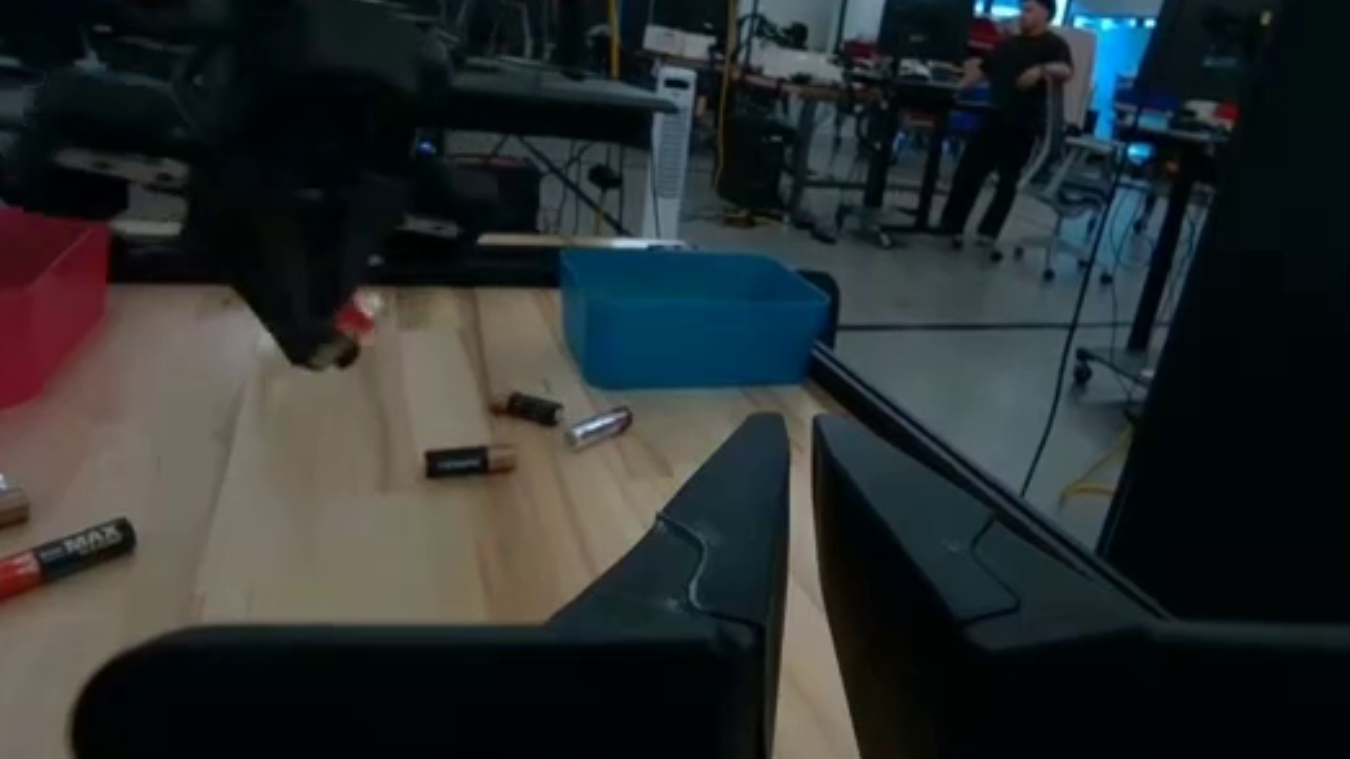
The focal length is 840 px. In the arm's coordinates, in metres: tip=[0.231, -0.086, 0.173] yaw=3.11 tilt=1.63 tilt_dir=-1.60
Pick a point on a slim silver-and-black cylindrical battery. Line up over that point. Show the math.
Slim silver-and-black cylindrical battery: at (605, 427)
Where the gripper would land: below the image
Gap right in the image ≈ -0.054 m
Gap up in the image ≈ 0.366 m
Image right, in the arm's axes = (cos(yaw), sin(yaw)) = (cos(3.11), sin(3.11)) = (-1.000, 0.032)
Image up, in the arm's axes = (-sin(yaw), cos(yaw)) = (-0.032, -1.000)
Move = gap right * image right + gap up * image up = -0.054 * (-1.000, 0.032) + 0.366 * (-0.032, -1.000) = (0.042, -0.368) m
Goal = tip + move = (0.231, -0.086) + (0.042, -0.368) = (0.273, -0.454) m
Length of the move = sqrt(0.042^2 + (-0.368)^2) = 0.370 m
Lined up before moving (within 0.02 m)? 0.370 >= 0.02, so no
